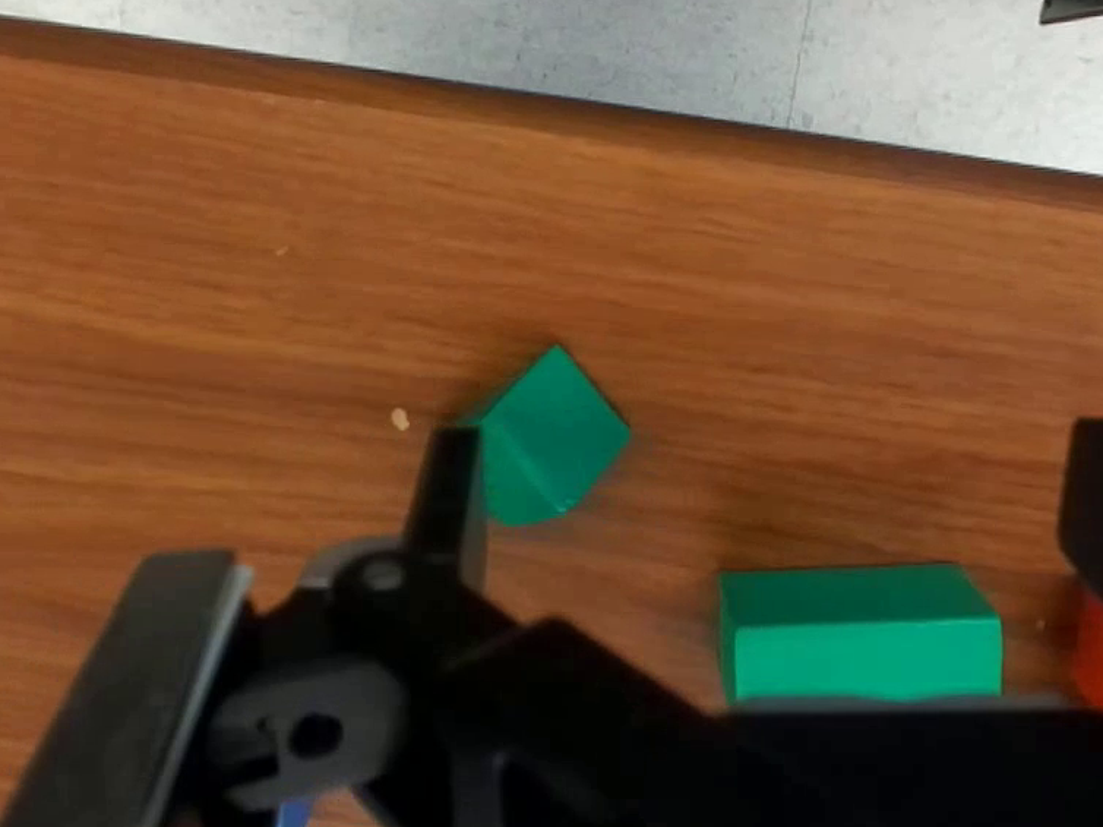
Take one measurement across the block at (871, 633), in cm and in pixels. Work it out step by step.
True span ~ 6.3 cm
Opposite edges: (720, 636), (1001, 631)
Span in pixels = sqrt((1001 - 720)**2 + (636 - 631)**2) = 281 px
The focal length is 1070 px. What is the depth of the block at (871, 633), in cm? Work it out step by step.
Depth = focal length * true span / span in pixels = 1070 * 6.3 / 281 = 24.0 cm
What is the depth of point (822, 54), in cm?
105.3
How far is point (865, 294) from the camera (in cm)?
25.2
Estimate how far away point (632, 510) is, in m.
0.262
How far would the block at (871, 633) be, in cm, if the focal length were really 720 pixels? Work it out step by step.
Depth = focal length * true span / span in pixels = 720 * 6.3 / 281 = 16.1 cm
